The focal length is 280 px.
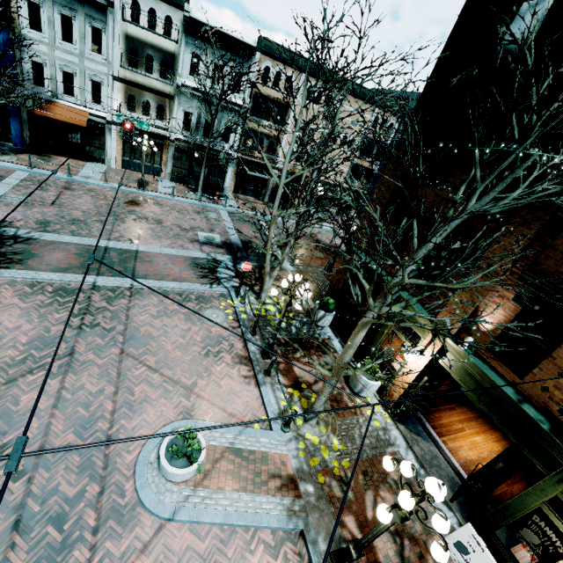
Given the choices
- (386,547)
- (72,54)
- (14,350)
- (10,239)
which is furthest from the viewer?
(72,54)

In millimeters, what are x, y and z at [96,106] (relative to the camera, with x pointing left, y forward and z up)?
(13341, 20281, 12581)

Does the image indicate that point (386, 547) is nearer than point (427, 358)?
Yes

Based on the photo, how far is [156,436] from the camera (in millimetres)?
2486

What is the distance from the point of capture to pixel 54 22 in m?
17.6

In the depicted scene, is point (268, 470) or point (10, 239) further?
point (10, 239)

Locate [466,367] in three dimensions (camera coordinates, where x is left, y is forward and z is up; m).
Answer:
(-5.20, 7.90, -2.41)

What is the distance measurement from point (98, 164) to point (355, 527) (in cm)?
2685

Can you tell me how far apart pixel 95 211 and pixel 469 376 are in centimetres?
1892

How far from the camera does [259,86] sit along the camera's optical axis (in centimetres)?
2270

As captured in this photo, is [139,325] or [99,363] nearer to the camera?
[99,363]

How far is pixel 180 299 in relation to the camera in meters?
12.0

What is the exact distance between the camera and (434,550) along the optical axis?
4.22 m

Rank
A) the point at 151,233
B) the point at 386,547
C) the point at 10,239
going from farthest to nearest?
the point at 151,233 > the point at 10,239 > the point at 386,547

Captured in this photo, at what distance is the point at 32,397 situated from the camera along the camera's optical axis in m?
7.09

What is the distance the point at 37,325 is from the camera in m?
8.82

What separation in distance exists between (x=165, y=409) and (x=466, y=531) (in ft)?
26.6

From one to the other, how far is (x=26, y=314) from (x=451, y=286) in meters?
11.9

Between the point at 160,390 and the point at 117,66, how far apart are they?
73.7 feet

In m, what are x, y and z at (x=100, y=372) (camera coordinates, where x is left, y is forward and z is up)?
(5.26, 8.19, -2.65)

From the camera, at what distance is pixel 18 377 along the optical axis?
7.36m

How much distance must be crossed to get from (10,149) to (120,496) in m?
23.8

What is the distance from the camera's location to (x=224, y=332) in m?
11.1
